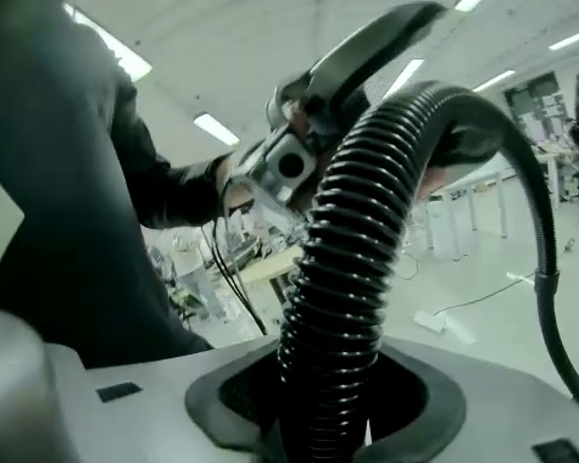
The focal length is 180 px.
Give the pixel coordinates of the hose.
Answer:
[360, 239]

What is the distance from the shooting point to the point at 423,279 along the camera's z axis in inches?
55.23

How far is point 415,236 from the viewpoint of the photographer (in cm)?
238.8

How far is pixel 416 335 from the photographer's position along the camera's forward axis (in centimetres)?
91.0

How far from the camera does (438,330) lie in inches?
32.49

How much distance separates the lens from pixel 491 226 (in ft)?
5.042

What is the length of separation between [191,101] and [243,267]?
94.28 inches

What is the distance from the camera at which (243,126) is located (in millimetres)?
3180

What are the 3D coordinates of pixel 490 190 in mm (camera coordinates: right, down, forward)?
(4575, -1083, 2735)

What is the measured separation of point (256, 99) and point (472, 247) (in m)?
3.539

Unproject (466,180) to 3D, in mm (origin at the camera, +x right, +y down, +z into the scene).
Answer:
(1657, -532, 1259)

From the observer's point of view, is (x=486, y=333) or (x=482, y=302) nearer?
(x=486, y=333)

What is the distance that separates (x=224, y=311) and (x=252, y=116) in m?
3.286

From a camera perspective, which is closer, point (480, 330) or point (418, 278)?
point (480, 330)

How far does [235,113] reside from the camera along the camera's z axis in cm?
278.1

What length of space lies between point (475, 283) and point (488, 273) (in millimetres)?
175

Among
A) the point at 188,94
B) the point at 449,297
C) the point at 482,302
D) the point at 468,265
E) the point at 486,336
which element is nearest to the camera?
the point at 486,336

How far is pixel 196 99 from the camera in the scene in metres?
2.168
